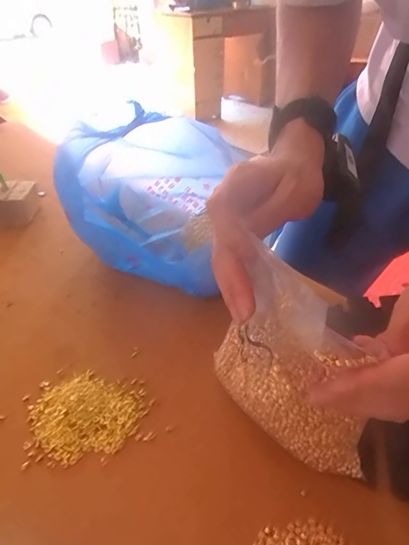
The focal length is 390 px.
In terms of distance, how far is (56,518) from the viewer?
258 mm

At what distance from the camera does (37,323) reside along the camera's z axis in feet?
1.33

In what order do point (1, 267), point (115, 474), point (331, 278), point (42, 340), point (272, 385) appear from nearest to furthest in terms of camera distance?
point (272, 385)
point (115, 474)
point (42, 340)
point (1, 267)
point (331, 278)

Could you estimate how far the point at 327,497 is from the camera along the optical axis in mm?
268

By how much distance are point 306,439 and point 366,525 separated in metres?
0.07

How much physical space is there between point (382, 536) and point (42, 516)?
225 millimetres

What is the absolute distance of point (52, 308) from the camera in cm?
42.5

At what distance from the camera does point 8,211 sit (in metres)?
0.56

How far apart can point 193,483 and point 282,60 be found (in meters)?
0.37

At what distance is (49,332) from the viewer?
1.300 feet

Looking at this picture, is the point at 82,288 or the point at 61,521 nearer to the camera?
the point at 61,521

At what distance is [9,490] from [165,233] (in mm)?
337

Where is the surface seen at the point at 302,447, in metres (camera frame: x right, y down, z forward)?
(0.067, 0.120, 0.264)

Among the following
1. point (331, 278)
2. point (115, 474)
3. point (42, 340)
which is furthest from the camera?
point (331, 278)

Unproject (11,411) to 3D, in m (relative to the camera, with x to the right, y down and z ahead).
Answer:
(-0.161, 0.116, 0.322)

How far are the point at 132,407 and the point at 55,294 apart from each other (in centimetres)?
18.6

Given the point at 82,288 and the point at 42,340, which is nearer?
the point at 42,340

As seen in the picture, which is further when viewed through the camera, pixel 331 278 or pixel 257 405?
pixel 331 278

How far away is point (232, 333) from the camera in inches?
11.86

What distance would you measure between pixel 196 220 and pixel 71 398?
228 mm

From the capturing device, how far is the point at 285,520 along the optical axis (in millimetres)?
255

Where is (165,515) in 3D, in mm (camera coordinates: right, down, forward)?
(-26, 161, 256)

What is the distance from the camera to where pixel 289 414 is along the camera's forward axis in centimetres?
24.9
